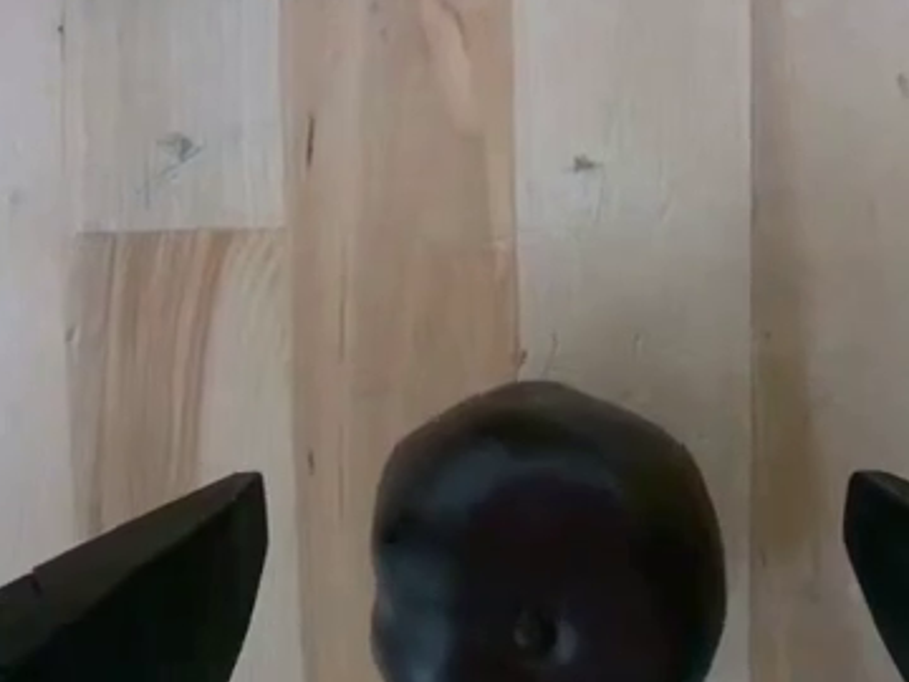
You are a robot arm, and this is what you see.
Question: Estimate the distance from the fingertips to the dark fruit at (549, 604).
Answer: 0.5 inches

